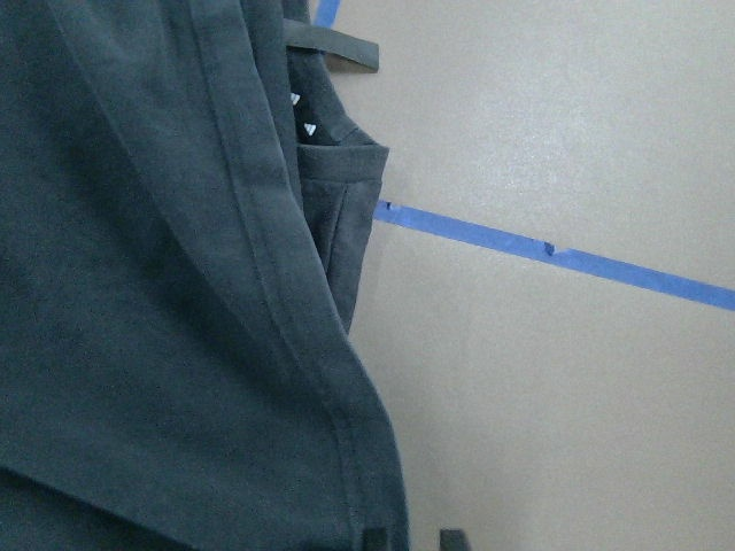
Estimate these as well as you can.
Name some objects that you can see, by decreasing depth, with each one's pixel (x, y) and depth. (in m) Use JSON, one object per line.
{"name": "blue tape", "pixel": [448, 227], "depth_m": 0.242}
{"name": "dark gray cloth garment", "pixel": [187, 200], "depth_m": 0.215}

